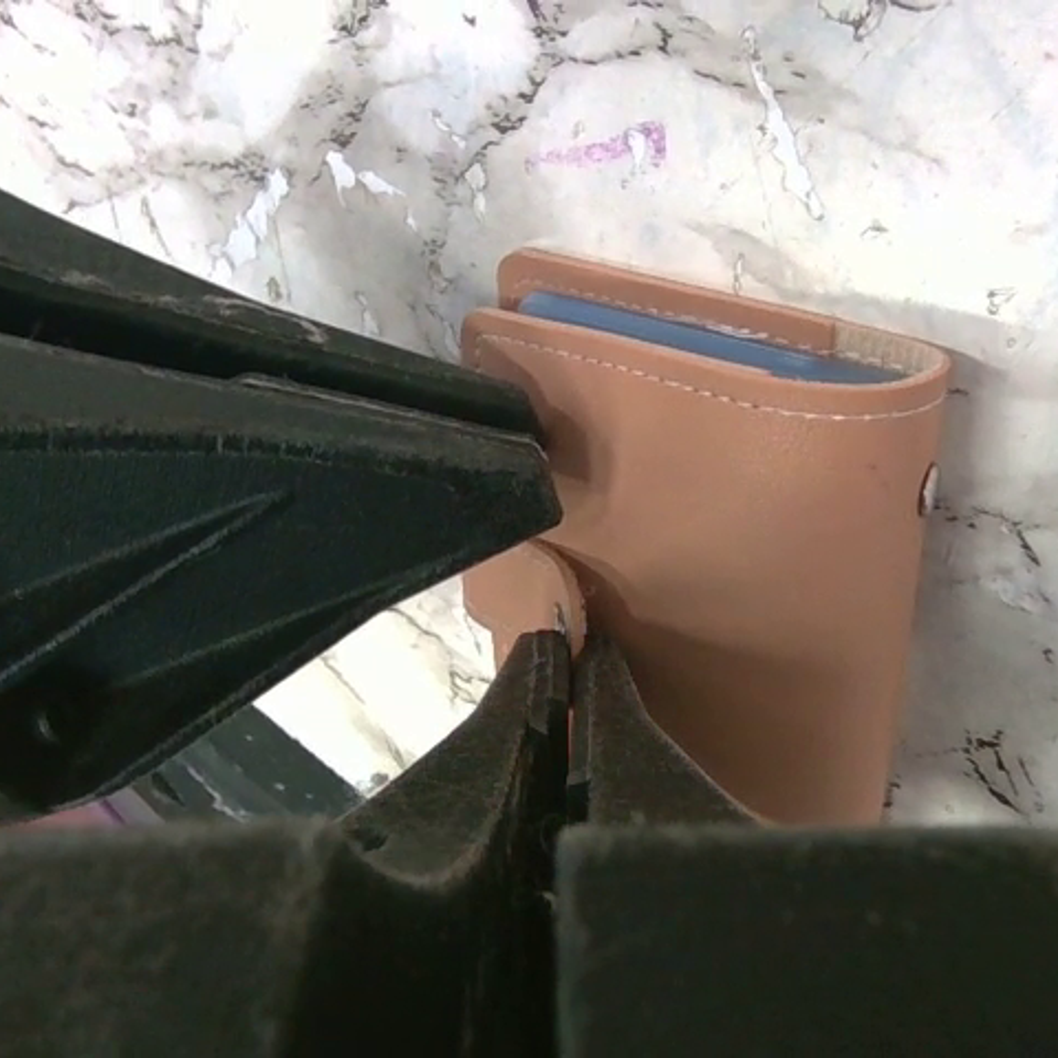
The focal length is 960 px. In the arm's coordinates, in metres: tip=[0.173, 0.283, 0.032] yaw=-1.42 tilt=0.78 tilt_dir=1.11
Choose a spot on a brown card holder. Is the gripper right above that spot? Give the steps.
Brown card holder: pixel (746, 479)
Where the gripper would land: (659, 601)
Error right in the picture ≈ 0.028 m
Error up in the picture ≈ 0.036 m
Picture right, in the arm's axes = (cos(yaw), sin(yaw)) = (cos(-1.42), sin(-1.42)) = (0.150, -0.989)
Picture up, in the arm's axes = (-sin(yaw), cos(yaw)) = (0.989, 0.150)
Move = error right × picture right + error up × picture up = 0.028 × (0.150, -0.989) + 0.036 × (0.989, 0.150) = (0.040, -0.022) m
Target = tip + move = (0.173, 0.283) + (0.040, -0.022) = (0.213, 0.261) m
Length of the move = √(0.040² + (-0.022)²) = 0.046 m
Lined up (within 0.02 m)? 0.046 ≥ 0.02, so no
